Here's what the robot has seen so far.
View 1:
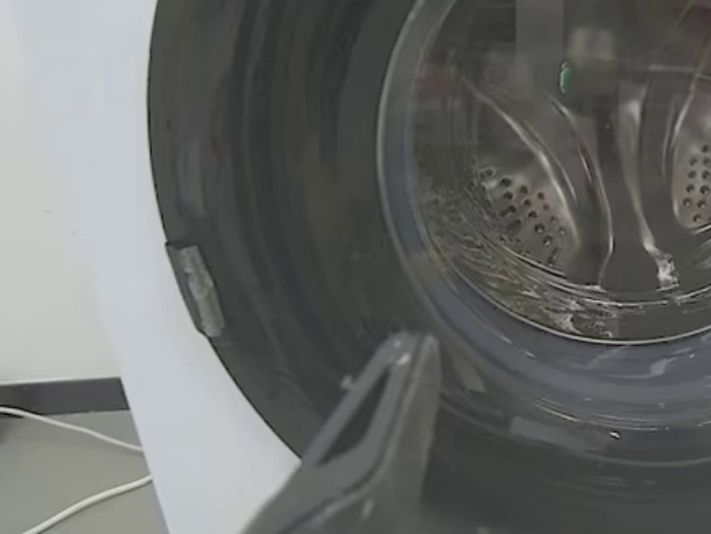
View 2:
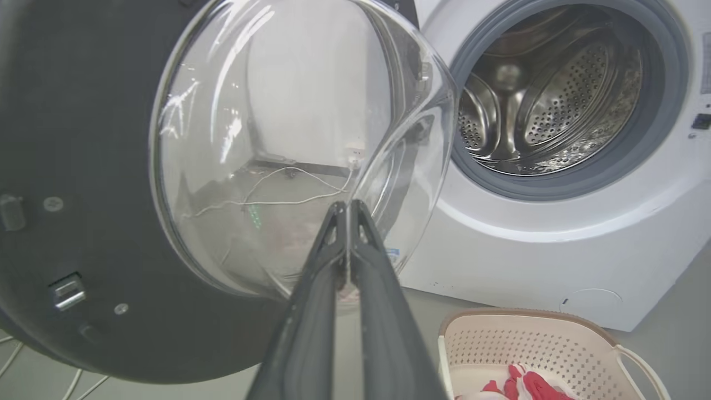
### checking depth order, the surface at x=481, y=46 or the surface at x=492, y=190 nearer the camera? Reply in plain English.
Of the surface at x=481, y=46 and the surface at x=492, y=190, nearest the camera position is the surface at x=481, y=46.

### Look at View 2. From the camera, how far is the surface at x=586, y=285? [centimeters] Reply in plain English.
The photo places the surface at x=586, y=285 at a depth of 53.2 cm.

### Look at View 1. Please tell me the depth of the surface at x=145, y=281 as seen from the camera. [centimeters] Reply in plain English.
Relative to the camera, the surface at x=145, y=281 sits at a depth of 46.3 cm.

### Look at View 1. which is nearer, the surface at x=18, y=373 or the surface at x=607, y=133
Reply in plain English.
Out of the surface at x=18, y=373 and the surface at x=607, y=133, closest to the camera is the surface at x=607, y=133.

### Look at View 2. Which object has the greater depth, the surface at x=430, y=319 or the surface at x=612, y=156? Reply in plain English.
Between the surface at x=430, y=319 and the surface at x=612, y=156, the greater distance from the camera belongs to the surface at x=430, y=319.

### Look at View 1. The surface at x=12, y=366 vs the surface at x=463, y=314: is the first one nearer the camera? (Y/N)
N

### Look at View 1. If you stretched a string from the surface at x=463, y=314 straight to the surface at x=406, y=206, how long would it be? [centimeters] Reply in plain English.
The surface at x=463, y=314 and the surface at x=406, y=206 are 7.4 cm apart.

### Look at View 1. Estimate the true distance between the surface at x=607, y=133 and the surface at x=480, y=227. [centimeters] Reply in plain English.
The straight-line distance between the surface at x=607, y=133 and the surface at x=480, y=227 is 9.1 cm.

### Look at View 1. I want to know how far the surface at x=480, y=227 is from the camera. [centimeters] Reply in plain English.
Measured from the camera, the surface at x=480, y=227 is 46.6 cm away.

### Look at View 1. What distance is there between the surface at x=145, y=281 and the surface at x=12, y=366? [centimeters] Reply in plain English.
Measured in 3D, the distance from the surface at x=145, y=281 to the surface at x=12, y=366 is 85.5 cm.

